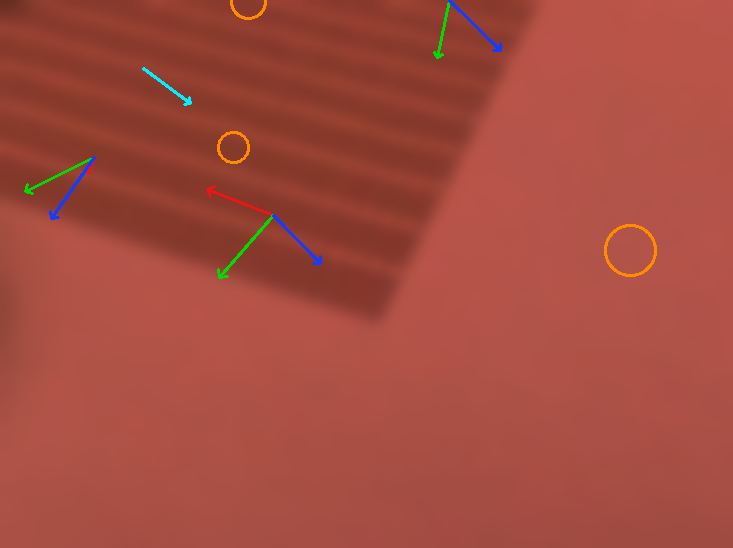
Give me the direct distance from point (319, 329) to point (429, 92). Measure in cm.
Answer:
7.5 centimetres
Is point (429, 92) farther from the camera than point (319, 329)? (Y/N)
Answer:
Y
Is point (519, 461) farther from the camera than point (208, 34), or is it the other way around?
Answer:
Point (208, 34)
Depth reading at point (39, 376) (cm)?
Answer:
18.7 centimetres
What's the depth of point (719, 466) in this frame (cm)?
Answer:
18.6 centimetres
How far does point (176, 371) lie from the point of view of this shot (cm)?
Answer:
19.0 centimetres
